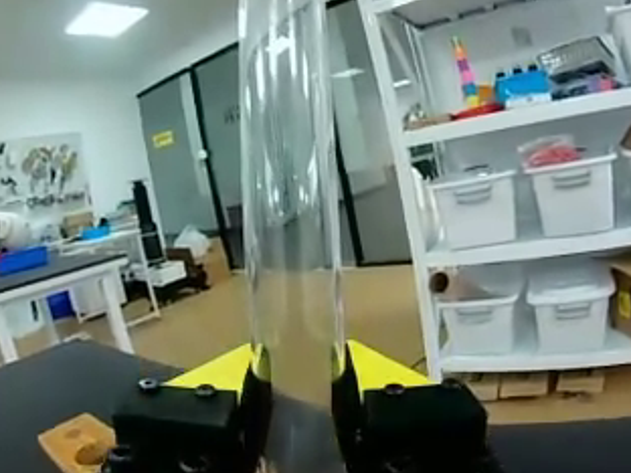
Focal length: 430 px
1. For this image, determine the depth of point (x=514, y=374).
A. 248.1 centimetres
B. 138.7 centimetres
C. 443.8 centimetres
B
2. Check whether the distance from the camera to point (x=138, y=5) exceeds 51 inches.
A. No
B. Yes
B
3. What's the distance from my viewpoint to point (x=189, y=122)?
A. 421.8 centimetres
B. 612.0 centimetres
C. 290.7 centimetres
A
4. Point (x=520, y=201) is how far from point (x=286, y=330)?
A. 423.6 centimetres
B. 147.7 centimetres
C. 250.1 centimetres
B
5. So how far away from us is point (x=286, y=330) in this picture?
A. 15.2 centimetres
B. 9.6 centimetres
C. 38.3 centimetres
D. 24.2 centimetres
B
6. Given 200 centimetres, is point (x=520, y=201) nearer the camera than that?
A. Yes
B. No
A
